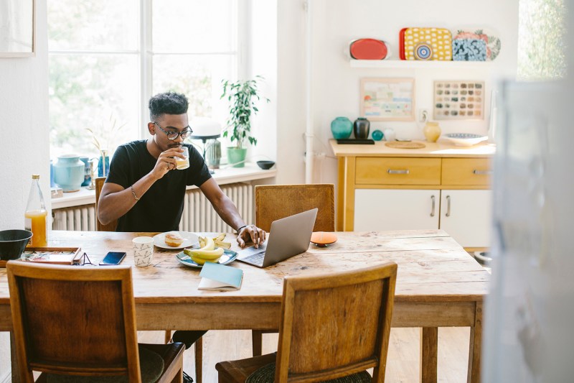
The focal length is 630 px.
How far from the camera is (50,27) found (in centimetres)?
376

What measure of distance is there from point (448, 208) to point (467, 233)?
23cm

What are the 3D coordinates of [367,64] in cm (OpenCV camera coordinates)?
(55, -87, 433)

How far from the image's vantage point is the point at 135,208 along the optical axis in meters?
2.82

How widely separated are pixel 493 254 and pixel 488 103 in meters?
4.33

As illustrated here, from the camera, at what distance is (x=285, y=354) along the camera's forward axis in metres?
1.66

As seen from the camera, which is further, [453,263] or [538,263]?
[453,263]

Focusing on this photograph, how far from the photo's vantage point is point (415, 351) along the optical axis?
321 centimetres

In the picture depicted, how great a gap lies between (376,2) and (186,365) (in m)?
2.79

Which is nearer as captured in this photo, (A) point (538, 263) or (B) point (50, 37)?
(A) point (538, 263)

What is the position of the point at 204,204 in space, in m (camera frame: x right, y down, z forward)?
(-0.54, 0.08, 4.11)

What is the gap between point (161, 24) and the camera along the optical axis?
4.13m

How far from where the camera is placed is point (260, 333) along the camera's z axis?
8.57 feet

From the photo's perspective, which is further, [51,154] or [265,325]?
[51,154]

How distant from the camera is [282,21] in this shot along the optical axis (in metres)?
4.16

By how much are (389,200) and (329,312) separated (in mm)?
2442

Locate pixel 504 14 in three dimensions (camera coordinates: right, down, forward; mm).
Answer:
(1528, -1242, 4441)

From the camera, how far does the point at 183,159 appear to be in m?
2.47

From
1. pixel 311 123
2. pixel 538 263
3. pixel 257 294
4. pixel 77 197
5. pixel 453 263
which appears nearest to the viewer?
pixel 538 263

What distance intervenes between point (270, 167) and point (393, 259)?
7.08 ft

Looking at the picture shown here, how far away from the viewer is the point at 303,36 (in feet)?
13.9

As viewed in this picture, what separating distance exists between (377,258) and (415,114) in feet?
8.17

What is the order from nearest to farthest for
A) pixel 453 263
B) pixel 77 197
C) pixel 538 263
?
pixel 538 263 < pixel 453 263 < pixel 77 197
